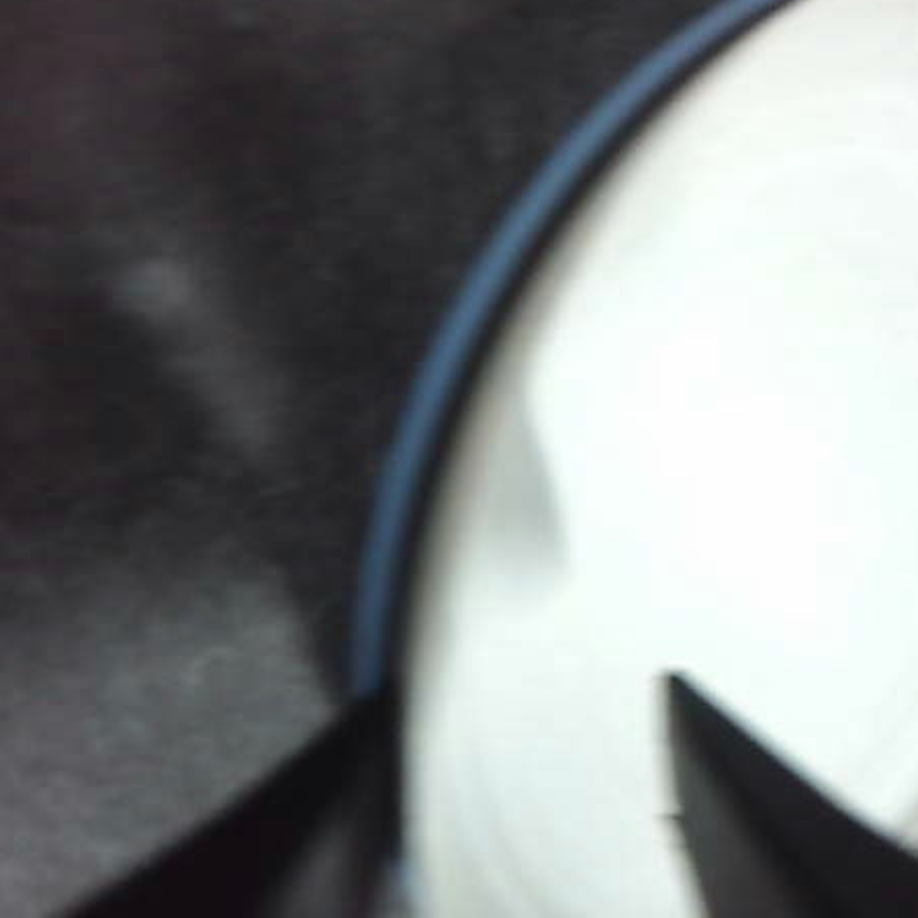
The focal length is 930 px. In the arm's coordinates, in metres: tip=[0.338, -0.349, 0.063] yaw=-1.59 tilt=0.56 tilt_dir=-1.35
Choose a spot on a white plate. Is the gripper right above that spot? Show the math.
White plate: pixel (831, 459)
Where the gripper would land: (473, 648)
Offset right in the picture ≈ 0.074 m
Offset up in the picture ≈ 0.020 m
Picture right, in the arm's axes = (cos(yaw), sin(yaw)) = (cos(-1.59), sin(-1.59)) = (-0.019, -1.000)
Picture up, in the arm's axes = (-sin(yaw), cos(yaw)) = (1.000, -0.019)
Move = offset right · picture right + offset up · picture up = 0.074 · (-0.019, -1.000) + 0.020 · (1.000, -0.019) = (0.019, -0.074) m
Target = tip + move = (0.338, -0.349) + (0.019, -0.074) = (0.357, -0.423) m
Distance to move = √(0.019² + (-0.074)²) = 0.076 m
Lined up (within 0.02 m)? 0.076 ≥ 0.02, so no
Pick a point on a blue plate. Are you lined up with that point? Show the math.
Blue plate: pixel (461, 377)
Where the gripper would land: (473, 648)
Offset right in the picture ≈ 0.001 m
Offset up in the picture ≈ 0.040 m
Picture right, in the arm's axes = (cos(yaw), sin(yaw)) = (cos(-1.59), sin(-1.59)) = (-0.019, -1.000)
Picture up, in the arm's axes = (-sin(yaw), cos(yaw)) = (1.000, -0.019)
Move = offset right · picture right + offset up · picture up = 0.001 · (-0.019, -1.000) + 0.040 · (1.000, -0.019) = (0.040, -0.002) m
Target = tip + move = (0.338, -0.349) + (0.040, -0.002) = (0.378, -0.351) m
Distance to move = √(0.040² + (-0.002)²) = 0.040 m
Lined up (within 0.02 m)? 0.040 ≥ 0.02, so no
